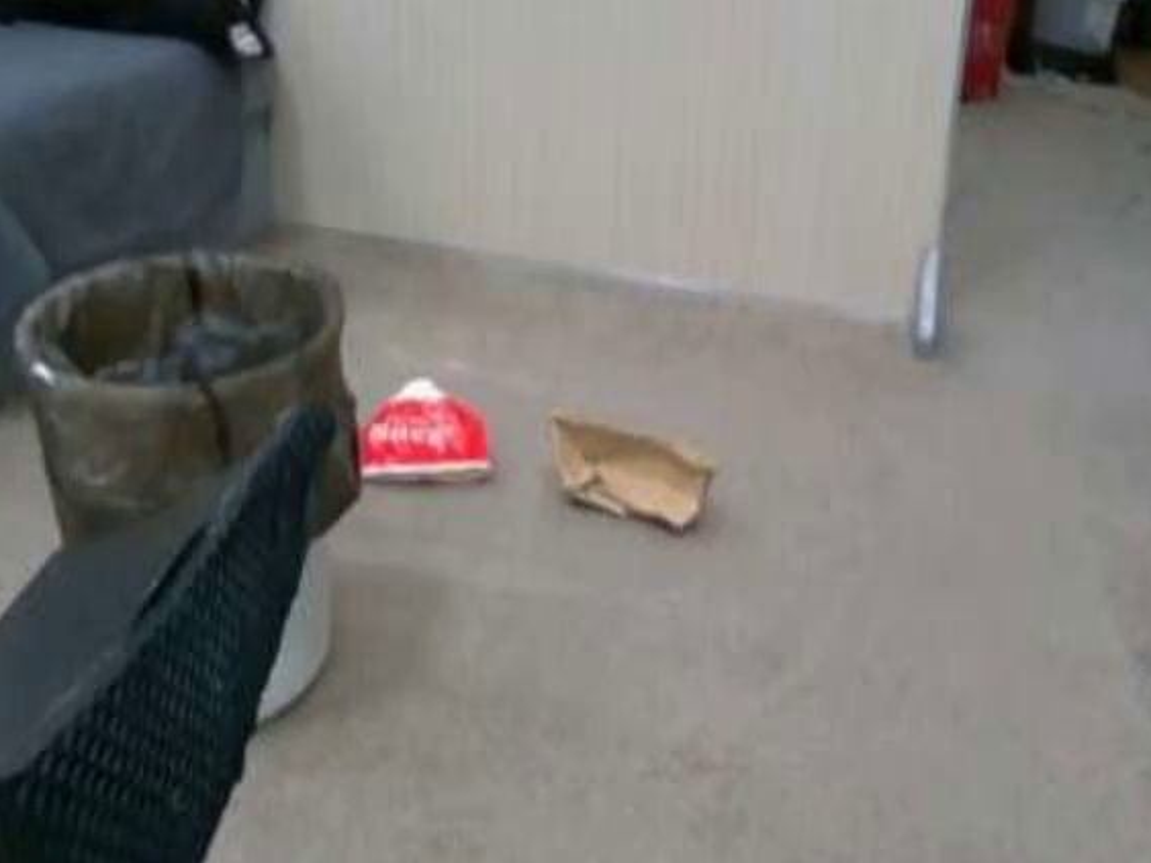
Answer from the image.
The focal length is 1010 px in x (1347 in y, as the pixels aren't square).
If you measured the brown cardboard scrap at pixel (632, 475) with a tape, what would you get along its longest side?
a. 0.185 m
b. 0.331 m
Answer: a. 0.185 m
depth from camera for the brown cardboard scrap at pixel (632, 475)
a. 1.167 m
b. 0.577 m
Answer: a. 1.167 m
